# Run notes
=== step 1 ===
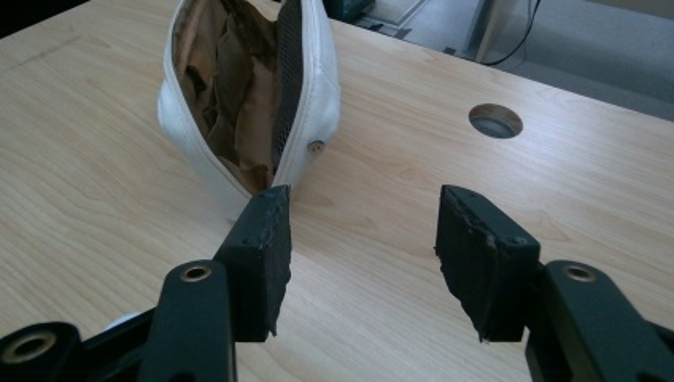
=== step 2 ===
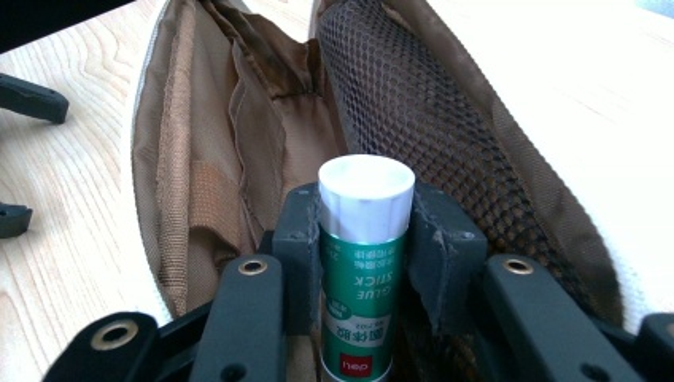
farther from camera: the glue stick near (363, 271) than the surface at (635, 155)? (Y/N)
N.
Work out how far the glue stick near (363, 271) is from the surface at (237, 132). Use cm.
Approximately 8.7 centimetres.
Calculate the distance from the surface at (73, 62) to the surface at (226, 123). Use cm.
Estimated: 26.5 centimetres.
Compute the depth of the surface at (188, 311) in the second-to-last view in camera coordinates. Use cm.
Maybe 5.8 centimetres.
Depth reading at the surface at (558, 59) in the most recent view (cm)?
Somewhere near 24.8 centimetres.
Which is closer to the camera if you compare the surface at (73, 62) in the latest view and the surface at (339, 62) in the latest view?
The surface at (339, 62) in the latest view is nearer.
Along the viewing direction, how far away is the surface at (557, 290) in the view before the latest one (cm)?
It's roughly 6.2 centimetres from the lens.
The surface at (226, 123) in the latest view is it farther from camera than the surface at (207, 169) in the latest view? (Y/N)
Y.
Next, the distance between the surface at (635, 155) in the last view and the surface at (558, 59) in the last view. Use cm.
Approximately 9.2 centimetres.
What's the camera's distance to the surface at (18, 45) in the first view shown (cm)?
The surface at (18, 45) in the first view shown sits about 40.6 centimetres away.
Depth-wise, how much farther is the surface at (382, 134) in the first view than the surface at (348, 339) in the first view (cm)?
Looks like 10.6 centimetres.
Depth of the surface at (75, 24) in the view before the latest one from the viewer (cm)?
Somewhere near 43.6 centimetres.
